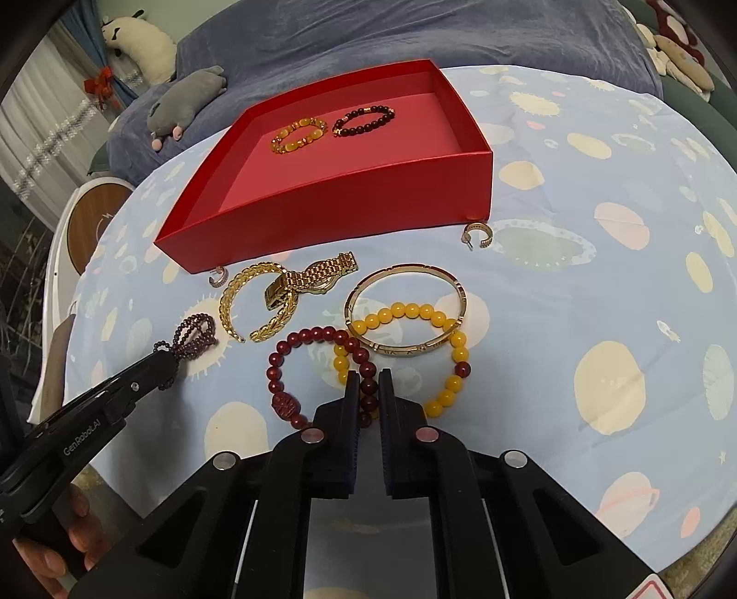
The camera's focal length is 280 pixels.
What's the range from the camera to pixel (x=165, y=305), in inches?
~8.2 inches.
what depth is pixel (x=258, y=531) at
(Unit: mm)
~43 millimeters.
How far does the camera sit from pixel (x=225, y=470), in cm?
~6.1 centimeters.
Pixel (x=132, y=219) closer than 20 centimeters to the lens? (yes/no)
No.
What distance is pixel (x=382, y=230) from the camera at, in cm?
~17.1 centimeters.
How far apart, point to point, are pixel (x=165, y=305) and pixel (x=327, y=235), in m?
~0.166 meters.
